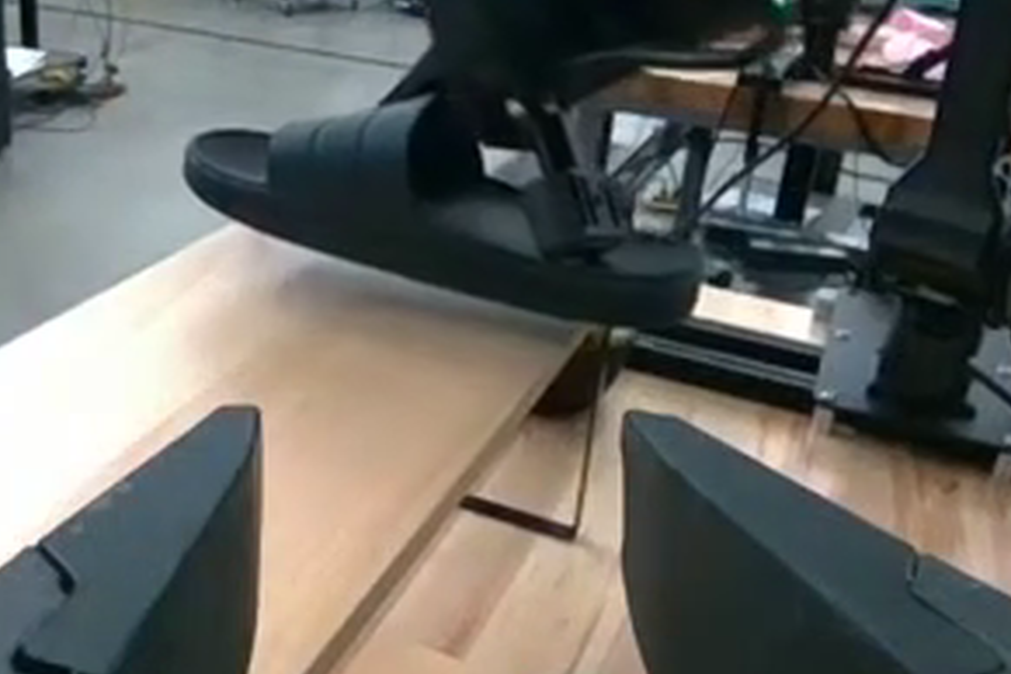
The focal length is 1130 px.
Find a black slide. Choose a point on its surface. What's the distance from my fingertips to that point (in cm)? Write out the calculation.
Where the fingertips would meet: pixel (459, 467), depth ≈ 11.0 cm
Black slide: pixel (366, 185), depth ≈ 49.0 cm
Forward = object depth − fingertip depth = 49.0 − 11.0 = 38.0 cm
Right of the fingertips ≈ -0.5 cm
Down from the fingertips ≈ -5.6 cm
Straight-line distance = √(forward² + right² + down²) = √(38.0² + (-0.5)² + (-5.6)²) = 38.4 cm
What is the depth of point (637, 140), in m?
2.177
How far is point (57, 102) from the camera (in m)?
4.378
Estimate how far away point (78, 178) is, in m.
3.661
